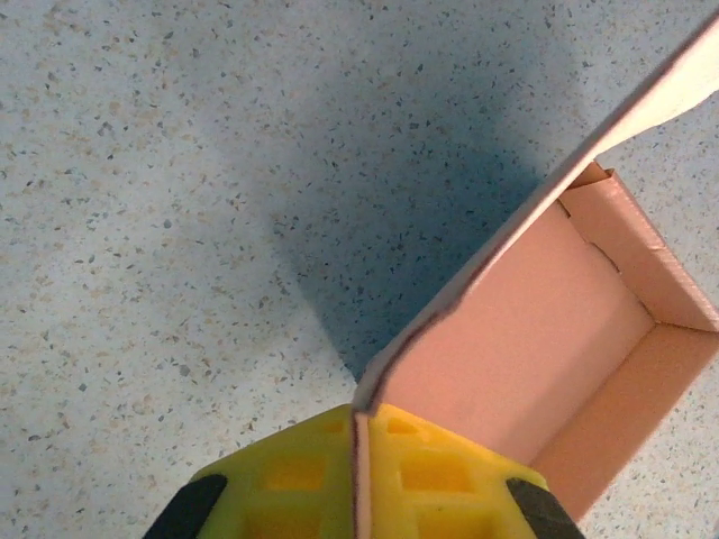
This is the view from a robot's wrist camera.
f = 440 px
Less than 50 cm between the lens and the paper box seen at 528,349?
Yep

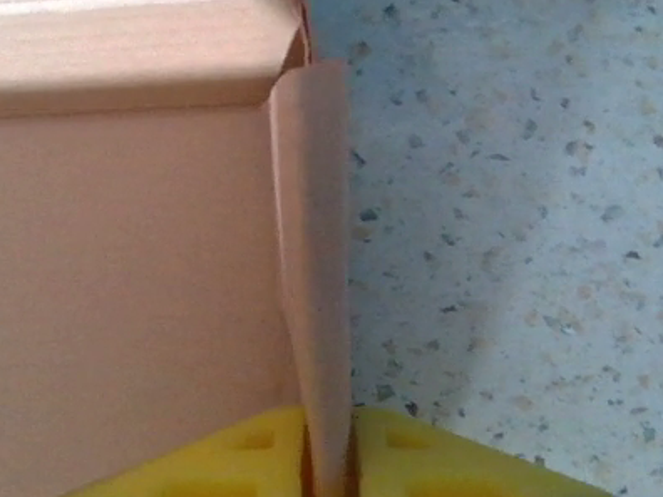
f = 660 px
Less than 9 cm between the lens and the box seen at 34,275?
Nope

